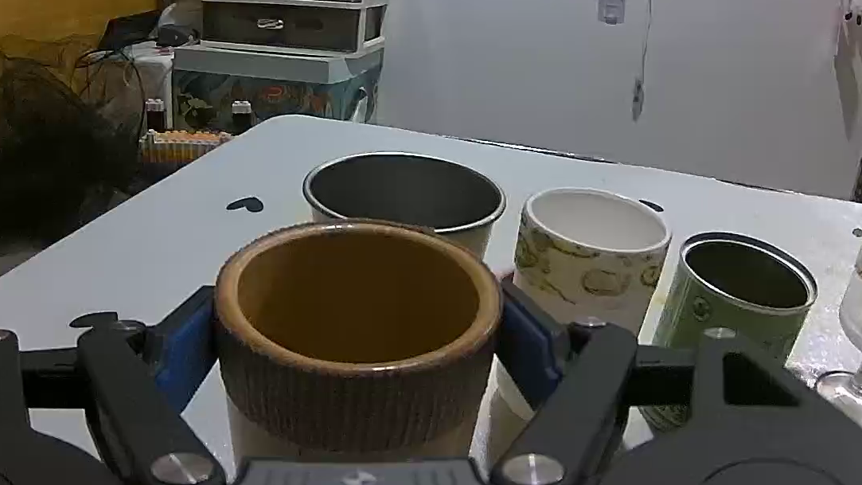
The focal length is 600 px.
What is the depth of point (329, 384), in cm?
10.7
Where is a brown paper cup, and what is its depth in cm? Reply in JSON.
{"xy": [356, 336], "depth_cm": 16.2}
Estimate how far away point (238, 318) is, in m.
0.12
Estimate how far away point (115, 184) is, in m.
0.85
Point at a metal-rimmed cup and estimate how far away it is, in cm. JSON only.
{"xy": [427, 193], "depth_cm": 26.7}
